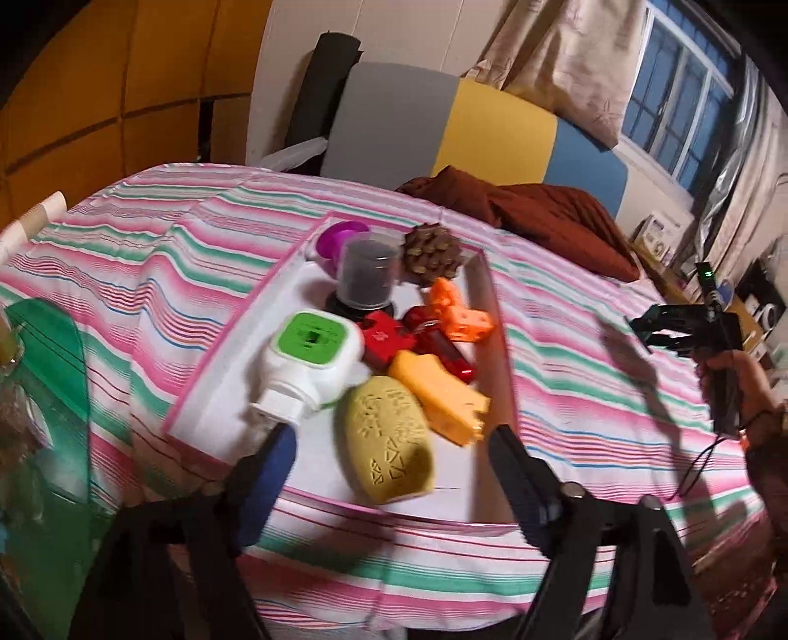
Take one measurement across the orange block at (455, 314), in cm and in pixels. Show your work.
Real size: about 6.4 cm
Endpoints: (429, 291), (483, 339)
Size in pixels = sqrt((483 - 429)^2 + (339 - 291)^2) = 72 px
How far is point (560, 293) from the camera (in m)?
0.385
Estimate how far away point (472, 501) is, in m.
0.155
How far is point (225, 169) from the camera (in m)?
0.474
